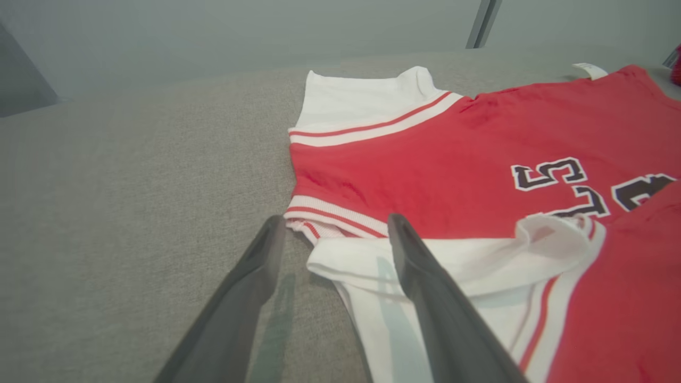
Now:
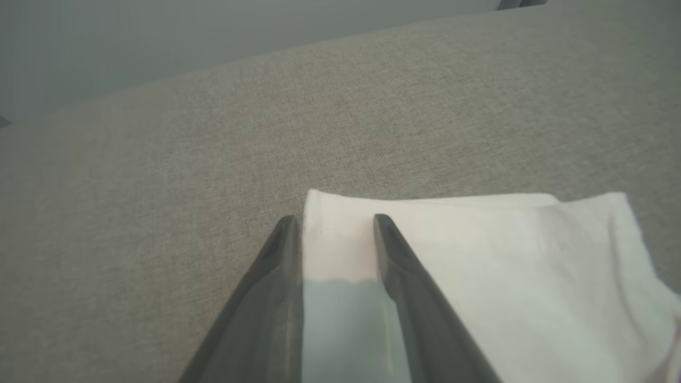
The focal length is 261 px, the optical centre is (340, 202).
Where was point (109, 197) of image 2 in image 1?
[279, 90]
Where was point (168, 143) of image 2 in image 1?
[302, 79]
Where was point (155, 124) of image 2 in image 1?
[294, 74]
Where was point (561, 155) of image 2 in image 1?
[475, 90]
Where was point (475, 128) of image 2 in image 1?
[435, 81]
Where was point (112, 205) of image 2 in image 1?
[281, 92]
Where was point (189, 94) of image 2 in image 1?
[307, 68]
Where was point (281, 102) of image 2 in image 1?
[348, 72]
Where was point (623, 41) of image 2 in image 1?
[522, 62]
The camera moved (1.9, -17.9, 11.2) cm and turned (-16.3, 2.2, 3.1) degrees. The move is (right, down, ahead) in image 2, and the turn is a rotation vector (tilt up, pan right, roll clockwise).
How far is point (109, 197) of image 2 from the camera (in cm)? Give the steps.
In image 1: (279, 90)
Lens distortion: too large to triangulate
Estimated depth ≈ 10.8 cm
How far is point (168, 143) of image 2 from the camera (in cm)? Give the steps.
In image 1: (302, 79)
Lens distortion: small
Corrected for the turn = (302, 79) rotated by (16.3, -2.2, -3.1) degrees = (272, -27)
Shift in y = -27 - 143 = -170 px
Pixels from centre = -27 - 202 = -229 px
Depth = (focal length · move down - pixels from centre · move ahead) / shift = (261 · (-17.9) - (-229) · 11.2) / (-170) = (-4671.9 - (-2564.8)) / (-170) = -2107.1 / (-170) = 12.4 cm
